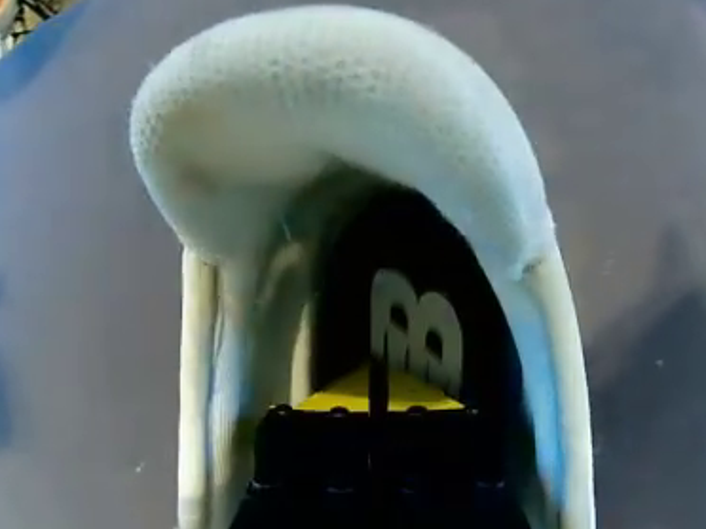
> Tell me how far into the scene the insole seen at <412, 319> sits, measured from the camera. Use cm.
Maybe 10.6 cm.
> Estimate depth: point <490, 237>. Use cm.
About 4.6 cm.
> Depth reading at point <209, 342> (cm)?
6.4 cm or so.
